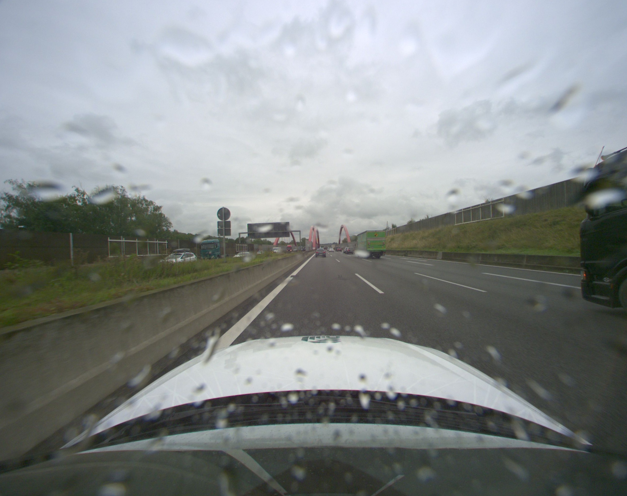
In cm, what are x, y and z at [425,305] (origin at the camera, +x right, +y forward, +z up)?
(294, 610, -148)

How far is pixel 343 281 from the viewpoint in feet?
35.5

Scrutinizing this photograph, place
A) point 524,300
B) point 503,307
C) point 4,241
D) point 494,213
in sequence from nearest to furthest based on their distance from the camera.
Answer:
point 503,307 → point 524,300 → point 4,241 → point 494,213

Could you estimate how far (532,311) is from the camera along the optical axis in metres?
5.32

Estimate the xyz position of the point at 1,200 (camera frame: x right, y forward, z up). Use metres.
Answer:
(-54.54, 42.04, 8.21)

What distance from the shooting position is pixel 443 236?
36.2 metres

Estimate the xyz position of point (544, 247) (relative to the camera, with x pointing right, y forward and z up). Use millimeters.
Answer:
(17719, 17751, 45)

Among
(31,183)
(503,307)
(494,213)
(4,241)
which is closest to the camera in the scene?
(503,307)

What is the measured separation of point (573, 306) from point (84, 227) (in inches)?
2692

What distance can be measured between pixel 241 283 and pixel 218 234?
7231 mm

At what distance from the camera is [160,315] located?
3.54 metres

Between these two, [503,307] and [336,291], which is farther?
[336,291]

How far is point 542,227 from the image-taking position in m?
20.1

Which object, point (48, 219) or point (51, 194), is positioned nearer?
point (48, 219)

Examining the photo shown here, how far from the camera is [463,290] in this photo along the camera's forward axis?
804cm

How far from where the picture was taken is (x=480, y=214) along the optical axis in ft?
109

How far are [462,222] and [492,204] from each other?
23.4 ft

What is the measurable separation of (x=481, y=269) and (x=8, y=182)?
7177 cm

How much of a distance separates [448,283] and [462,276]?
3.34 meters

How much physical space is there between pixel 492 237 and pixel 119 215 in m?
58.7

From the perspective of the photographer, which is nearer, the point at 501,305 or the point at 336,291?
the point at 501,305

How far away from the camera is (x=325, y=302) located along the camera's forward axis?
6620 millimetres

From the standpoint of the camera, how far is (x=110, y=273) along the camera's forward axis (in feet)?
18.3
